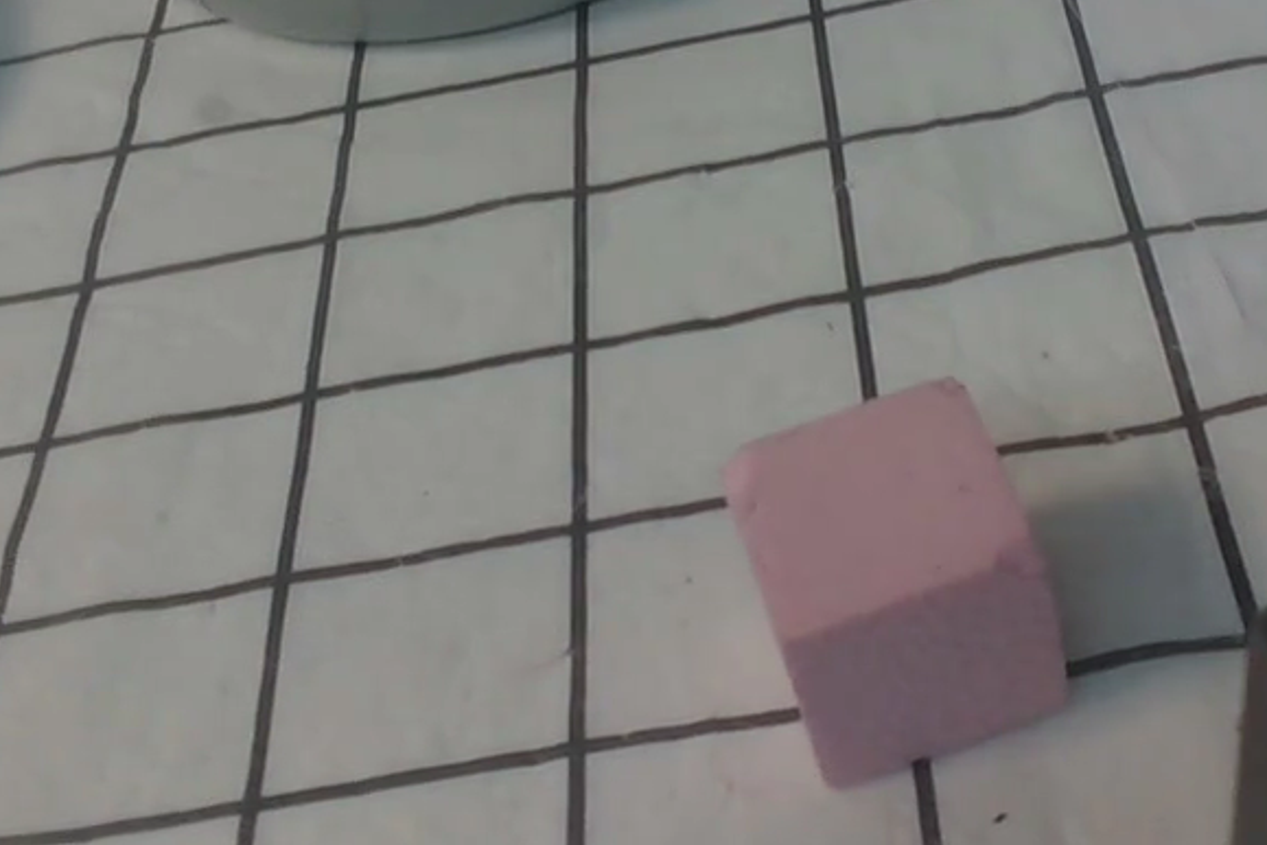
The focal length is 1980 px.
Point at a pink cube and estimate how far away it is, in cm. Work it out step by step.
Position in the image: (904, 583)
Edges: (846, 412), (960, 748)
Size in pixels = √((960 − 846)² + (748 − 412)²) = 355 px
Physical size ≈ 4.7 cm
Distance from the camera = focal length × physical size ÷ size in pixels = 1980 × 4.7 ÷ 355 = 26.2 cm
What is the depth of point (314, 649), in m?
0.306
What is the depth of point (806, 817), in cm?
26.8
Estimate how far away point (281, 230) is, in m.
0.379
